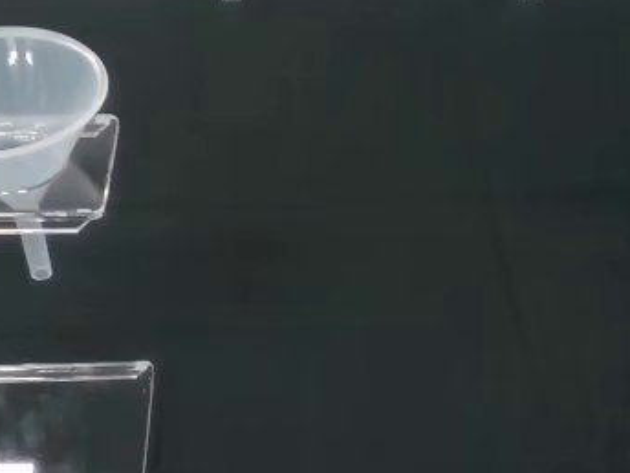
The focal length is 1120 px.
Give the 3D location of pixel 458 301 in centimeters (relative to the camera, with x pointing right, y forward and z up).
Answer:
(9.1, 70.4, -4.1)

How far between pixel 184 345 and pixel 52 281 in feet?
0.34

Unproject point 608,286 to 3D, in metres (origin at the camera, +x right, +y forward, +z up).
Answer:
(0.189, 0.717, -0.032)

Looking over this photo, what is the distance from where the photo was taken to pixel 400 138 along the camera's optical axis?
84.1cm

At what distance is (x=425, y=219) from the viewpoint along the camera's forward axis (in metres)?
0.77

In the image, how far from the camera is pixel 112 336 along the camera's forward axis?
2.220 feet

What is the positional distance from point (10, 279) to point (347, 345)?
22.1cm

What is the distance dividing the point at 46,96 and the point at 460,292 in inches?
12.22

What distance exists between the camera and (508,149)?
2.732ft

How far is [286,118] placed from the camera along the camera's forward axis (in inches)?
33.89

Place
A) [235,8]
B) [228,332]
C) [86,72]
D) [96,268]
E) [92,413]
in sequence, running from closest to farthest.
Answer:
[86,72] < [92,413] < [228,332] < [96,268] < [235,8]

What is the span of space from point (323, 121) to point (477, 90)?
5.18 inches

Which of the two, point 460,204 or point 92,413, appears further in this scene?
point 460,204

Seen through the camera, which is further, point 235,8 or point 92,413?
point 235,8

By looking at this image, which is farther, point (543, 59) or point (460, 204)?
point (543, 59)

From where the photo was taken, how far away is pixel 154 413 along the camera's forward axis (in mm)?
629

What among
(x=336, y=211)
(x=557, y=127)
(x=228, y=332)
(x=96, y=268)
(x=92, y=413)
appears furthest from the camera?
(x=557, y=127)

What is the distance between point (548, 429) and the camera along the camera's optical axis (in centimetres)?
62.5

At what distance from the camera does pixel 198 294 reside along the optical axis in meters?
0.71

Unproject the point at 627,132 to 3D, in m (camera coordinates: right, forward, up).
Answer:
(0.237, 0.852, 0.079)

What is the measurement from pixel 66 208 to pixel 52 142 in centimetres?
3.4

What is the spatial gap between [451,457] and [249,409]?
4.58 inches

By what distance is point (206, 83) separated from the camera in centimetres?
89.8
